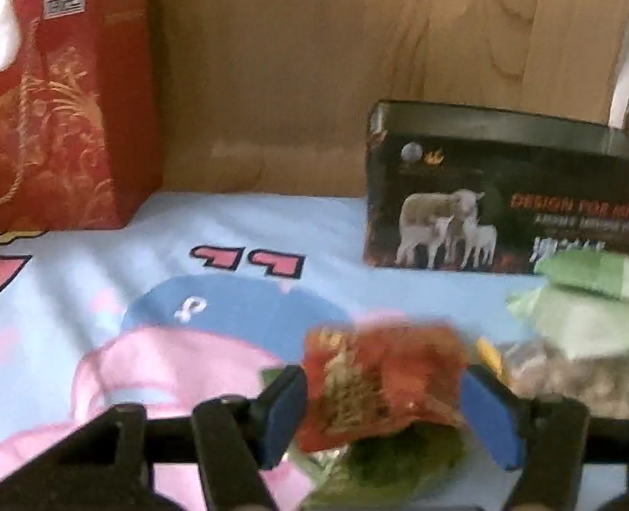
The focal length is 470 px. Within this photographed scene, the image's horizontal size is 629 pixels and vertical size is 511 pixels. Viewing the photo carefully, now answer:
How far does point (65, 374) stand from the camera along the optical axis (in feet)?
0.662

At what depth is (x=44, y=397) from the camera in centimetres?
18.8

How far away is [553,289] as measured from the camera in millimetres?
196

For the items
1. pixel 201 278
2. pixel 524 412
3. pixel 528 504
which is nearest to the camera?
pixel 528 504

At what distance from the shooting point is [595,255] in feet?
0.649

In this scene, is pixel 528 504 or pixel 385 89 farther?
pixel 385 89

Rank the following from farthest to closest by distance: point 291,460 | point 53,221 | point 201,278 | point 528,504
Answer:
point 53,221
point 201,278
point 291,460
point 528,504

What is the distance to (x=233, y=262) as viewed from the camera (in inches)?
11.47

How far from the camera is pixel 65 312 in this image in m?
0.245

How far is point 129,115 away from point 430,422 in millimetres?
315

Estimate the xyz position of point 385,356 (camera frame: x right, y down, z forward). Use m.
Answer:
(0.025, 0.037, 0.170)

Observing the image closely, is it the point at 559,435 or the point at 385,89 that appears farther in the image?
the point at 385,89

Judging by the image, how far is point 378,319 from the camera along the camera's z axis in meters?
0.239

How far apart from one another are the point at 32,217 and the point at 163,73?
0.167 metres

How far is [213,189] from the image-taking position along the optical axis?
0.423 m

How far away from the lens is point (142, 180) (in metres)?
0.381

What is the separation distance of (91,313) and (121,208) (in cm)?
12.6

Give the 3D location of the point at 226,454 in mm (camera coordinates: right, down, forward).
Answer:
(-16, 35, 78)

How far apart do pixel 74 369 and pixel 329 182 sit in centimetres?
26.8

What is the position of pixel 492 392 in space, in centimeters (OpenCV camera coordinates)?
(4.3, 3.4, 10.6)

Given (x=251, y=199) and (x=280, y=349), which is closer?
(x=280, y=349)

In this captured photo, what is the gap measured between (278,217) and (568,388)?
0.782 feet

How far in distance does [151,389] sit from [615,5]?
0.431 m
